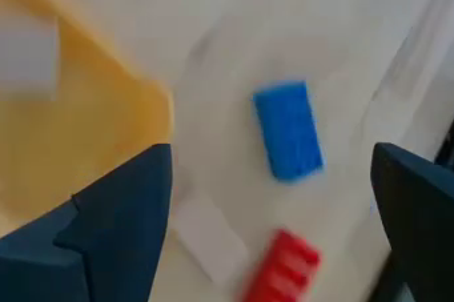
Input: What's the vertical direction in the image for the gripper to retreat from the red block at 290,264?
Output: Up.
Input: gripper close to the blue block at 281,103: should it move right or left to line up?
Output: Right.
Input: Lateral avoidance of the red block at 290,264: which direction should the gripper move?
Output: Left.
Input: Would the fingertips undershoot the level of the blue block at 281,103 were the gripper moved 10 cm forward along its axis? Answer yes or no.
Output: Yes.
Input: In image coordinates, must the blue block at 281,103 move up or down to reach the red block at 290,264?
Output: Down.
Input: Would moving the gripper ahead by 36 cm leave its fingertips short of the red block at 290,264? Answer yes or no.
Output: No.
